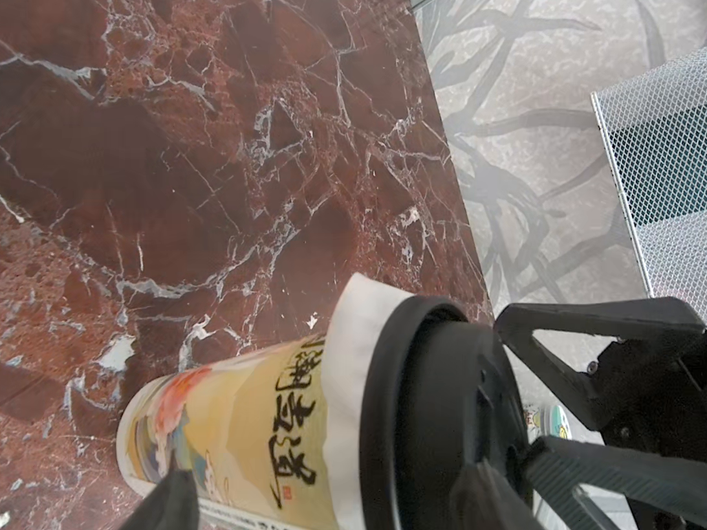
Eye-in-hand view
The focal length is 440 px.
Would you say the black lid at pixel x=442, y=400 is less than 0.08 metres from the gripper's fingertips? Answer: Yes
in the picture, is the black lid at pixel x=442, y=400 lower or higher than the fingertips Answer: Higher
